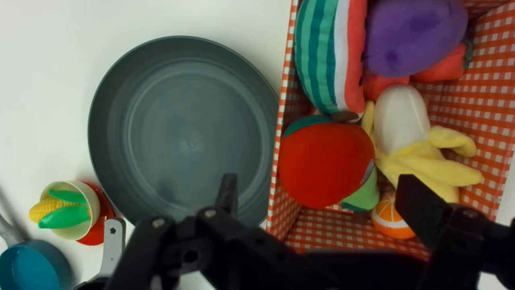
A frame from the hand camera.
**Question:** The red round plush at (326, 165) — how wide is it in reality?
**Answer:** 8.1 centimetres

**Question:** The banana and the purple plush at (414, 38): which is further from the camera?
**Answer:** The banana

**Question:** Say which is more distant from the camera: the orange or the red round plush at (326, 165).
**Answer:** The orange

**Question:** Okay, the watermelon slice versus the round gray dish: which one's closer to the camera?
**Answer:** The watermelon slice

